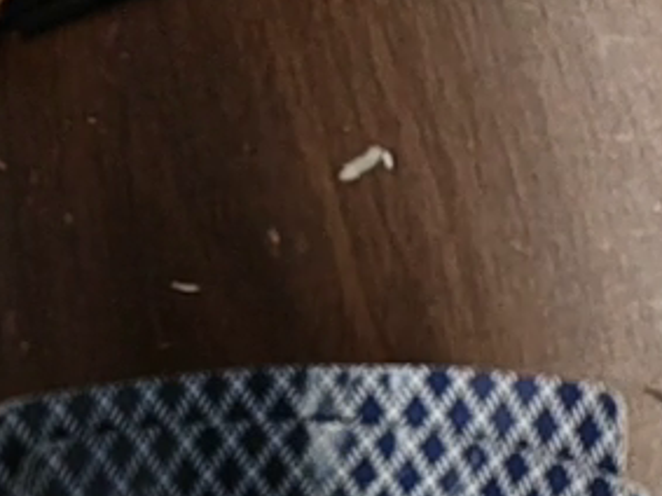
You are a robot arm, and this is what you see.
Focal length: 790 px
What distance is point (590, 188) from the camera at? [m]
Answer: It's about 0.112m away.
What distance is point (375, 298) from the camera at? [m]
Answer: It's about 0.116m away.
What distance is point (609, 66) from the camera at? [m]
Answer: It's about 0.112m away.
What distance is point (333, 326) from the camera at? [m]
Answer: It's about 0.116m away.
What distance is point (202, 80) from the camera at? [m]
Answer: It's about 0.122m away.
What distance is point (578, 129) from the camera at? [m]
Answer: It's about 0.112m away.
